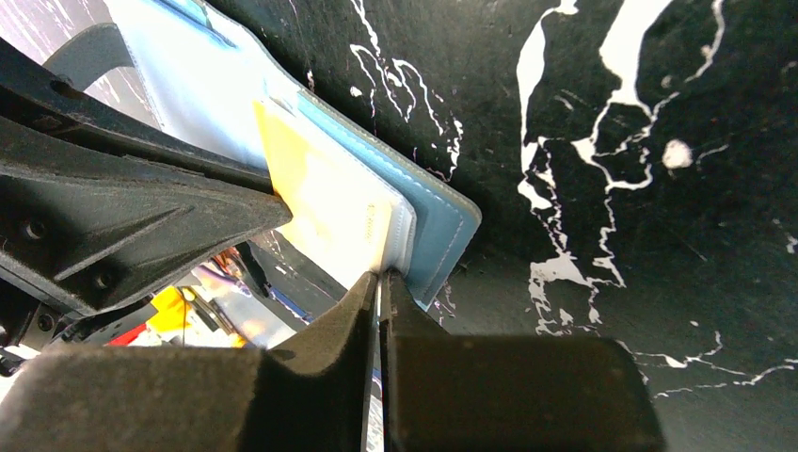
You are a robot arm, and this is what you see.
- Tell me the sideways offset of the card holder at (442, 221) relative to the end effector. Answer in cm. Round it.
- 2 centimetres right
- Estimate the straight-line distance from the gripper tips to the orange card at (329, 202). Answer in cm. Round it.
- 3 centimetres
